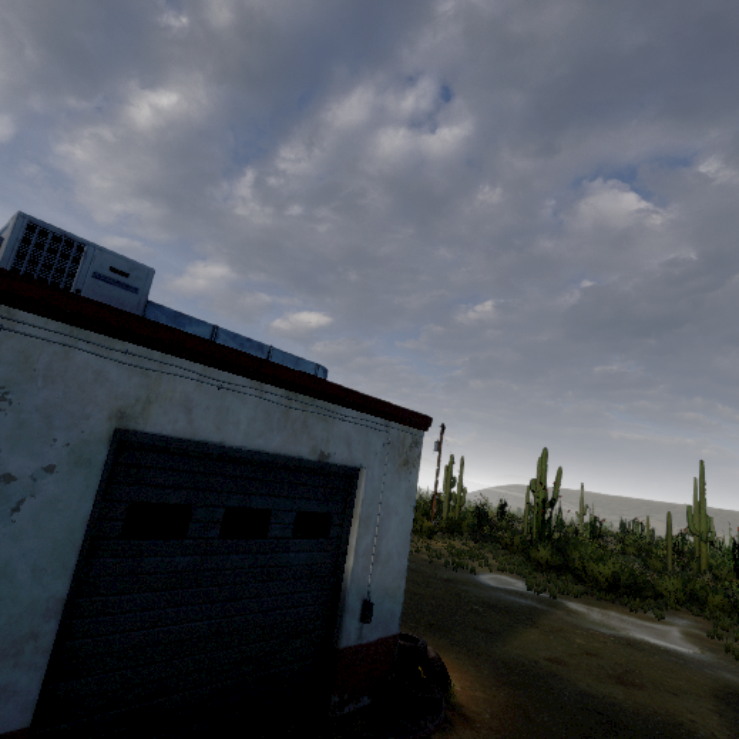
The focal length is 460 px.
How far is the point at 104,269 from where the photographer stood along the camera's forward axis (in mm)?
4930

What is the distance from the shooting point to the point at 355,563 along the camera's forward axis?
656cm

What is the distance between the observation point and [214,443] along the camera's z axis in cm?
490

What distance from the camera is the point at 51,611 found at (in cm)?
376

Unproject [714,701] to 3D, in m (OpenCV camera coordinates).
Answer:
(7.30, 7.03, 10.15)

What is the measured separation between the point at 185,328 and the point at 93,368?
203 cm

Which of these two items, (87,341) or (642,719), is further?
(642,719)

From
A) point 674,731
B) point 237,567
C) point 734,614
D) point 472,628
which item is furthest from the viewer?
point 734,614

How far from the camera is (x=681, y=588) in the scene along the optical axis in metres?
23.9

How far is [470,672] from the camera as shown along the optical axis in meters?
9.07

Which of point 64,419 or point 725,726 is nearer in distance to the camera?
point 64,419

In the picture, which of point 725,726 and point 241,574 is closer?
point 241,574

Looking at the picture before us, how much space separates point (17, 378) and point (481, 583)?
2006cm

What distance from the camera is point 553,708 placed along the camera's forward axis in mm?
8288

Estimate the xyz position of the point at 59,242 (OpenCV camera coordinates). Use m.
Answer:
(-3.24, -1.32, 4.62)

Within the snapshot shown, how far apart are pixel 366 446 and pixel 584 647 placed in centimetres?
1056

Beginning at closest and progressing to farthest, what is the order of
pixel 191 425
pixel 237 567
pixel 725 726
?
pixel 191 425 → pixel 237 567 → pixel 725 726

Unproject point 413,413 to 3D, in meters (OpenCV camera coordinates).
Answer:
(0.72, 0.72, 7.59)

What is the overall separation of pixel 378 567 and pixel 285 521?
6.30ft

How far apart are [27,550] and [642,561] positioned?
1981 inches

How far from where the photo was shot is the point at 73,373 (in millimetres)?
3885

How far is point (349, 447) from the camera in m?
6.52

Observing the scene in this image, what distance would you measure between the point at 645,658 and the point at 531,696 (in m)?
6.08
